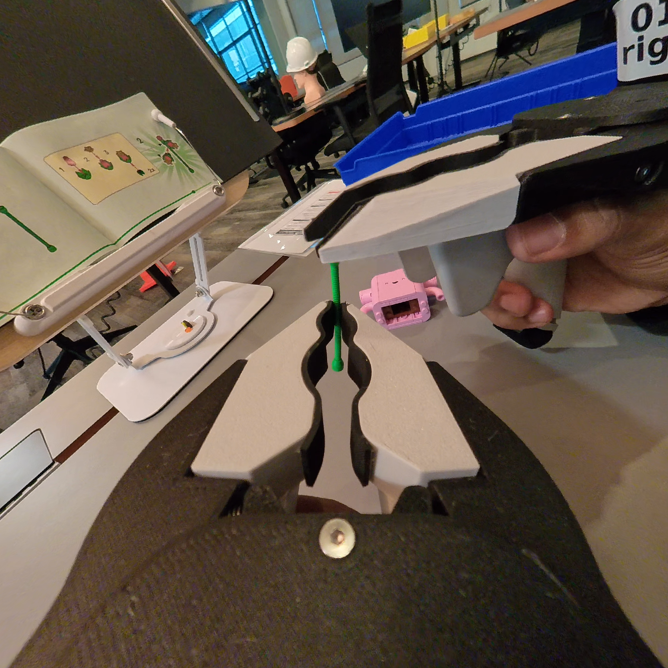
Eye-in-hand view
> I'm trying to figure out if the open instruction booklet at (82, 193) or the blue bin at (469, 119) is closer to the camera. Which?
The open instruction booklet.
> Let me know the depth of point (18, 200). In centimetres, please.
23.3cm.
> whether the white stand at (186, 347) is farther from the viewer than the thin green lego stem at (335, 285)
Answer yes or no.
Yes.
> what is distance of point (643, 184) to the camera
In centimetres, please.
8.9cm.
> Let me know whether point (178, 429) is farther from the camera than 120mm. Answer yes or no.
No.
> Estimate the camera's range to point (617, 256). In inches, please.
5.0in.
